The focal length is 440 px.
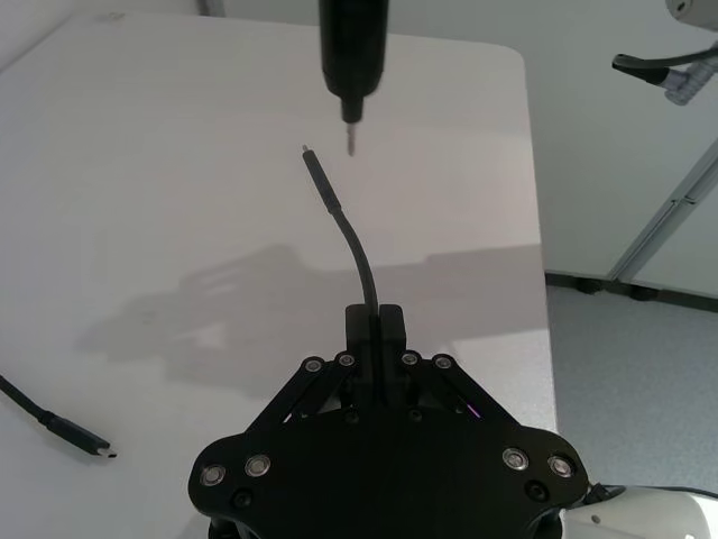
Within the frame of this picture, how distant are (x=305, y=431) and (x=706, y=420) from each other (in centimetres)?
135.9

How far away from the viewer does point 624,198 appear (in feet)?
3.304

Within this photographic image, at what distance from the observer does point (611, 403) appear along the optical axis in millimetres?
1110

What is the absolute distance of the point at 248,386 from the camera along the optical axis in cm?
23.4

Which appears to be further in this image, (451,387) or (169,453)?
(169,453)

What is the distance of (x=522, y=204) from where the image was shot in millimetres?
324

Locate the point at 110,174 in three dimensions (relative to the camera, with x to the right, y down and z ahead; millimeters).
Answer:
(-186, -73, 328)

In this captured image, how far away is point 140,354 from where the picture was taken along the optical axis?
24.3 cm

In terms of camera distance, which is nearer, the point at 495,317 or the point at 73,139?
the point at 495,317

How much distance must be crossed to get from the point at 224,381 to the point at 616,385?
1196 mm

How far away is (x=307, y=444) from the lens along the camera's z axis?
0.106 metres

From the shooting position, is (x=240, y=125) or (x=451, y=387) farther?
(x=240, y=125)

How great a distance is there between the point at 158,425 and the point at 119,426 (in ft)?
0.064

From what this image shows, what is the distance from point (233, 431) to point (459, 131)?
29.2 cm

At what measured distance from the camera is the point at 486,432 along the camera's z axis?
10.9 cm

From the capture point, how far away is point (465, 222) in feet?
1.023

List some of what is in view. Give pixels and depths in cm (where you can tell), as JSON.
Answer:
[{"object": "table", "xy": [168, 168], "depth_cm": 33.4}, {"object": "data cable", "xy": [356, 253]}, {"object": "plug", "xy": [318, 177], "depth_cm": 33.2}]

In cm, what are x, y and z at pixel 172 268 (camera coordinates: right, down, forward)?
(-11.7, -0.2, 27.8)
